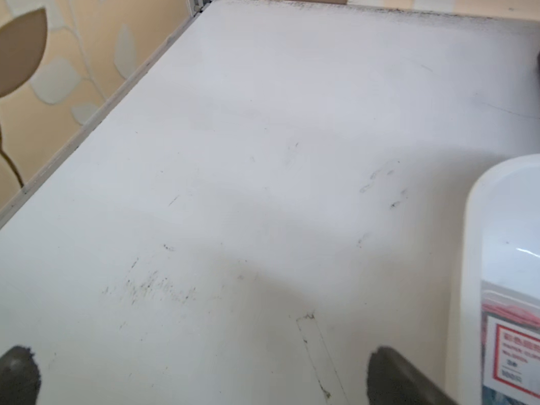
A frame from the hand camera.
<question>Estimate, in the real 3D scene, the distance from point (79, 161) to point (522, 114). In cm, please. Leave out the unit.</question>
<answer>42.0</answer>
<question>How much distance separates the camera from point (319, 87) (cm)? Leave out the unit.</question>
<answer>37.6</answer>
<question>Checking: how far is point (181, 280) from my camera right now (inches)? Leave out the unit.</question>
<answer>10.3</answer>
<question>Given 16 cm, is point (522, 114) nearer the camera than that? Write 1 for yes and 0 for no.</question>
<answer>0</answer>
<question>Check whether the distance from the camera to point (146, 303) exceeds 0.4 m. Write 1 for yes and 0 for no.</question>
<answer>0</answer>
